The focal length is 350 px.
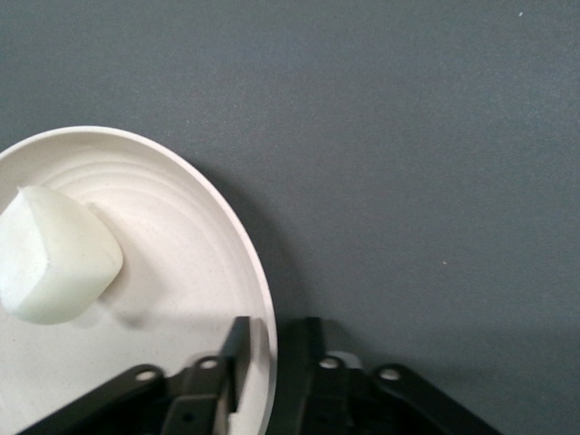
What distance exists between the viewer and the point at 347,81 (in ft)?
0.532

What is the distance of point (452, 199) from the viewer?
0.498 feet

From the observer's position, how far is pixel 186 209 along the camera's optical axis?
17.2 cm

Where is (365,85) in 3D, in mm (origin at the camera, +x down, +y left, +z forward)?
(-61, -34, 161)

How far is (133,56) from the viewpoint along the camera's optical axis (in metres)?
0.187

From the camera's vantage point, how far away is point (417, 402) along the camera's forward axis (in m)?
0.097

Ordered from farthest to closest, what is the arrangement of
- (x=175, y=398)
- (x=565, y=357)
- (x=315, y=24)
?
1. (x=315, y=24)
2. (x=565, y=357)
3. (x=175, y=398)

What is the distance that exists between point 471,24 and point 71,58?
208 mm

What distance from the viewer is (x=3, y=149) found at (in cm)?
20.5

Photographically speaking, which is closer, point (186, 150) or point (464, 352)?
point (464, 352)

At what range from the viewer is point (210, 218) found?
167 mm

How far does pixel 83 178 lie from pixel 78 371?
0.332ft

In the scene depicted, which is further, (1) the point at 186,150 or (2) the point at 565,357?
(1) the point at 186,150

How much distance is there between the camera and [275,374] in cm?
14.2

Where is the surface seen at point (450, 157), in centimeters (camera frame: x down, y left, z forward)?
(-2.7, -6.9, 15.2)

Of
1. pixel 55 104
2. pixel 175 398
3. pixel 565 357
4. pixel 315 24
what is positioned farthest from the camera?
pixel 55 104

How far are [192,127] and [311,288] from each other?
100 mm

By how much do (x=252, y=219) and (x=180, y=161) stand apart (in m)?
0.043

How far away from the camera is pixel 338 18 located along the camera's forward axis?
0.537 feet

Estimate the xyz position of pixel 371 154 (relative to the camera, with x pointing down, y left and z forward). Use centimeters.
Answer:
(-2.9, -3.6, 16.0)

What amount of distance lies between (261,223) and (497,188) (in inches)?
4.15

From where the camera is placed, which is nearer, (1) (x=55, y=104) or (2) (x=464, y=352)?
(2) (x=464, y=352)

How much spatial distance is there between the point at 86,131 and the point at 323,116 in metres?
0.111
